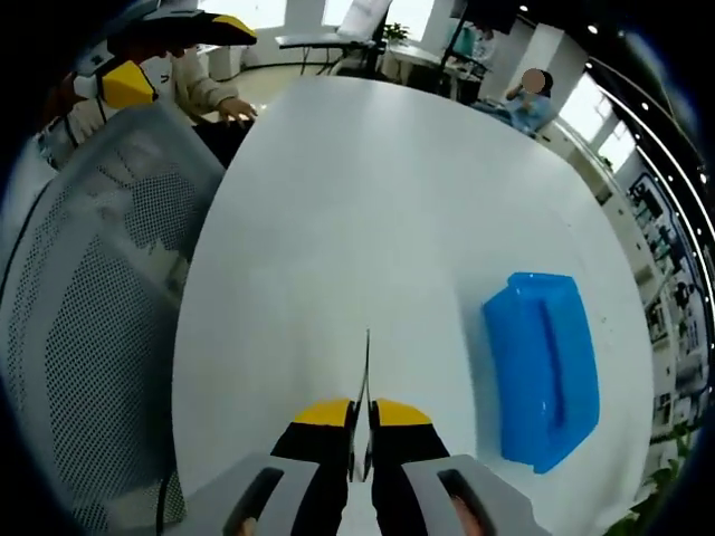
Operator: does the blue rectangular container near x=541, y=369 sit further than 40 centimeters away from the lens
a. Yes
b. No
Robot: b
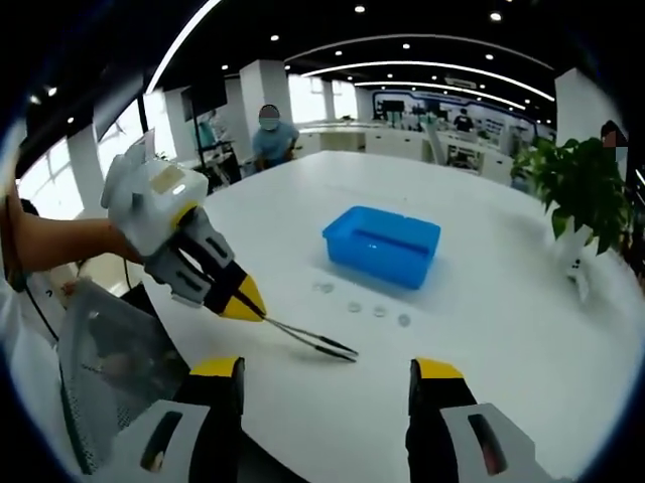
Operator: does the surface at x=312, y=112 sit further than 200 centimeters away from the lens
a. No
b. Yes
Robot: b
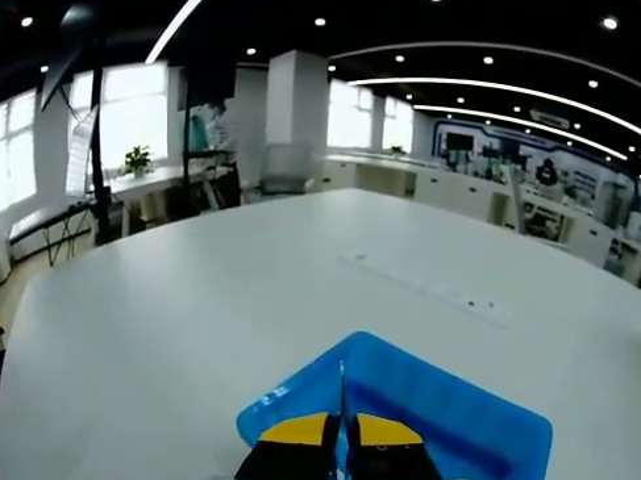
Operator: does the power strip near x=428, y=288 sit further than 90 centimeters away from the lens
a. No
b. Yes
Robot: a
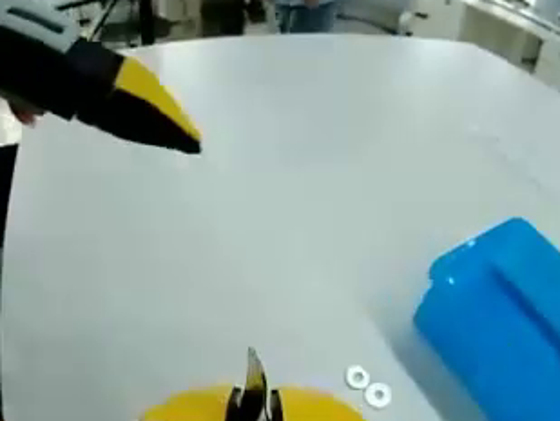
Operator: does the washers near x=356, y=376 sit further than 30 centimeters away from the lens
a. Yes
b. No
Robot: b
